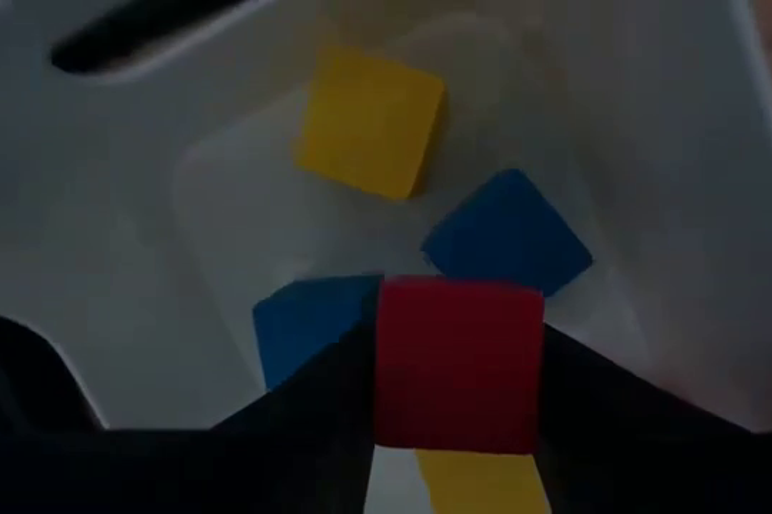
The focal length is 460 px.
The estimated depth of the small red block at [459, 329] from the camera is 3 in.
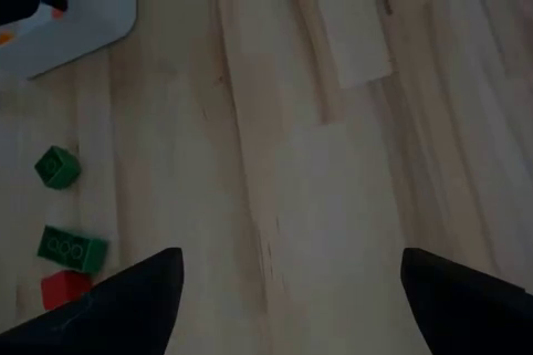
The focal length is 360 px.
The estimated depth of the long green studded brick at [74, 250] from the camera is 13 in.
